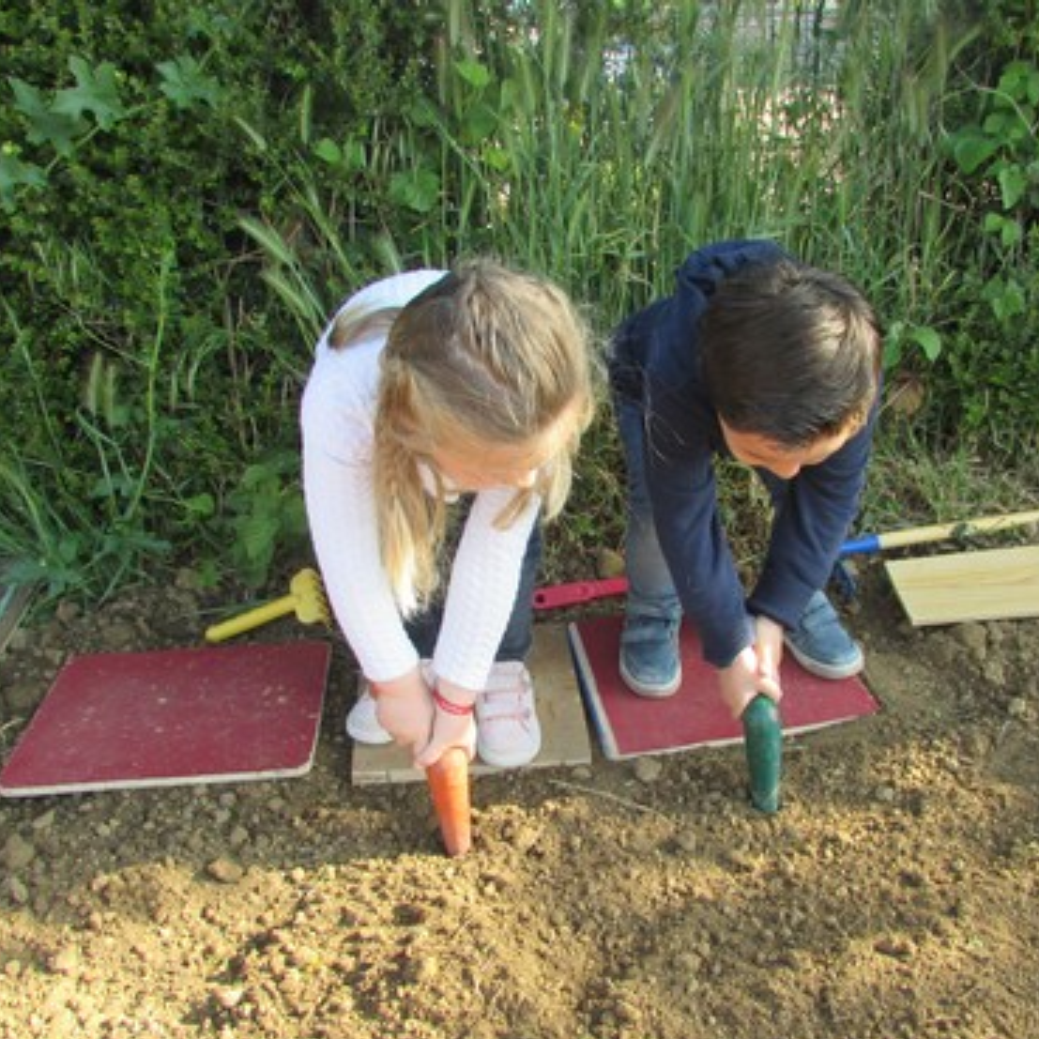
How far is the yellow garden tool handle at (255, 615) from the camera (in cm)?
253.9
